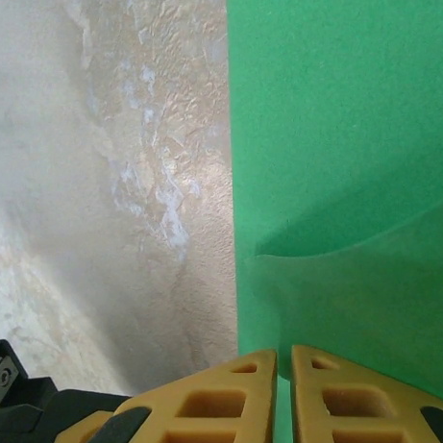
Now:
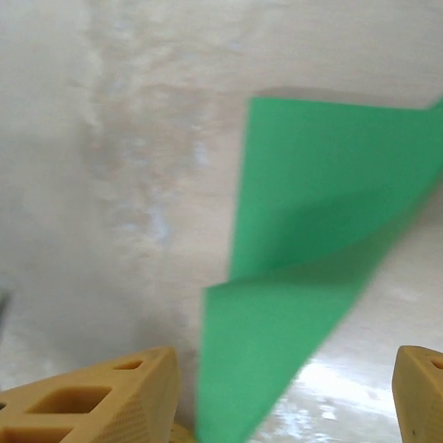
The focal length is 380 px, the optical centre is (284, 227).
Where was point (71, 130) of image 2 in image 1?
[53, 26]
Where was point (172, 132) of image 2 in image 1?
[200, 69]
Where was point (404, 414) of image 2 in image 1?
on the gripper
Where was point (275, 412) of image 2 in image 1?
out of view
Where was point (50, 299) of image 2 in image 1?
[56, 255]
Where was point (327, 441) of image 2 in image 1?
out of view
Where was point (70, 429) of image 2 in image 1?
on the gripper
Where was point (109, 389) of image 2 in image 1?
on the gripper
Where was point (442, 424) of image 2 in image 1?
on the gripper
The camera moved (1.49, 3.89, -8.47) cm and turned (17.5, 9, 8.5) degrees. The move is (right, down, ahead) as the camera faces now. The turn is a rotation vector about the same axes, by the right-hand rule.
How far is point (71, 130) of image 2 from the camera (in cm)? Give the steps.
Match in image 1: (53, 26)
Lens distortion: small
Without the rotation = (53, 26) rotated by (-17.5, -9, -8.5) degrees = (-30, 183)
Shift in x = -30 - 71 = -101 px
Pixels from centre = -30 - 284 = -314 px
Depth = (focal length × move right - pixels from centre × move ahead) / shift = (380 × 1.49 - (-314) × (-8.47)) / (-101) = (566.2 - 2659.58) / (-101) = -2093.38 / (-101) = 20.7 cm
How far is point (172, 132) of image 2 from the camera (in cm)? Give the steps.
Match in image 1: (200, 69)
Lens distortion: small
Without the rotation = (200, 69) rotated by (-17.5, -9, -8.5) degrees = (129, 206)
Shift in y = 206 - 132 = 74 px
Pixels from centre = 206 - 227 = -21 px
Depth = (focal length × move down - pixels from centre × move ahead) / shift = (380 × 3.89 - (-21) × (-8.47)) / 74 = (1478.2 - 177.87) / 74 = 1300.33 / 74 = 17.6 cm
